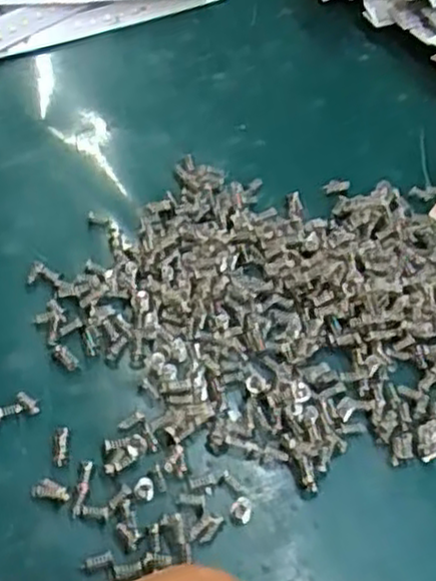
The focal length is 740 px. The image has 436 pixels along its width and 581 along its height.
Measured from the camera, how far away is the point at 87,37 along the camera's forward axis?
0.450m

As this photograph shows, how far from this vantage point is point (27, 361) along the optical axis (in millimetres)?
317

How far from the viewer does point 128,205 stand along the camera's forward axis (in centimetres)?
37.2

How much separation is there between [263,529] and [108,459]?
6.4cm

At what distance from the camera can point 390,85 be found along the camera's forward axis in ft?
1.483

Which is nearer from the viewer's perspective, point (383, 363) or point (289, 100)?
point (383, 363)

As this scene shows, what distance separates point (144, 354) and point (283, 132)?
0.161 m

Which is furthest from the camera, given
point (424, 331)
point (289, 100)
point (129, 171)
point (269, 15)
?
point (269, 15)

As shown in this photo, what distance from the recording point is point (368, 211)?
0.379 m

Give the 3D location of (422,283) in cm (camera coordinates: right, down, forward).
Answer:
(9.3, -0.4, 35.4)

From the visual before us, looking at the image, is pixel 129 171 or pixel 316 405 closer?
pixel 316 405

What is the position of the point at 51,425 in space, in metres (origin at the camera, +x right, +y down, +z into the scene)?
(-0.068, 0.055, 0.301)

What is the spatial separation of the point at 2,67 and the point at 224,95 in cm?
13.4

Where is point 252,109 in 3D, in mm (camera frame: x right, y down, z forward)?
(19, -104, 422)

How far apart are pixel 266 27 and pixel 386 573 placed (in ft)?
1.089

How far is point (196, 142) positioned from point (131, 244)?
86mm

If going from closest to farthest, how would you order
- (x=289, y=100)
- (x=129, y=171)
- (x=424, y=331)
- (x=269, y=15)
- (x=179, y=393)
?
(x=179, y=393), (x=424, y=331), (x=129, y=171), (x=289, y=100), (x=269, y=15)

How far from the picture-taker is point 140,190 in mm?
382

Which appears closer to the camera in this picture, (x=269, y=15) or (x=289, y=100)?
(x=289, y=100)

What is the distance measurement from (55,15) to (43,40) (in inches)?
0.69

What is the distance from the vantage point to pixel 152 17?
466 mm

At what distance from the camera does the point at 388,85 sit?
1.480 ft

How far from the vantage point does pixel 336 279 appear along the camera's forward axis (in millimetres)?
348
